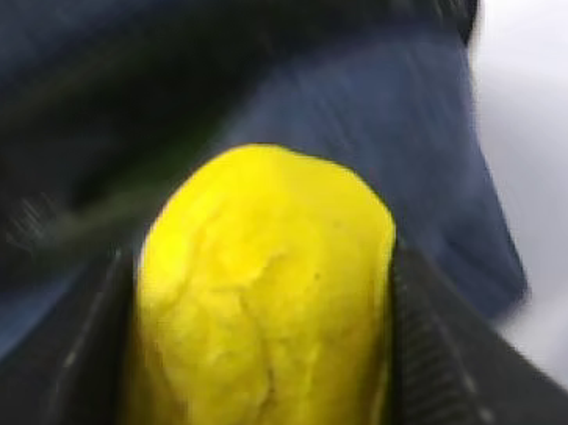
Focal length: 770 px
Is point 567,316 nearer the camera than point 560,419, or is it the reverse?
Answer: point 560,419
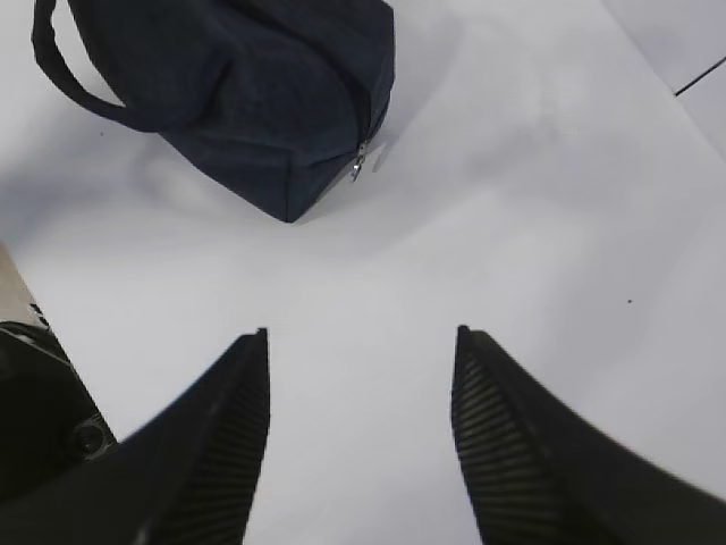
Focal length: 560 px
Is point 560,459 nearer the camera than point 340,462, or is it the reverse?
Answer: point 560,459
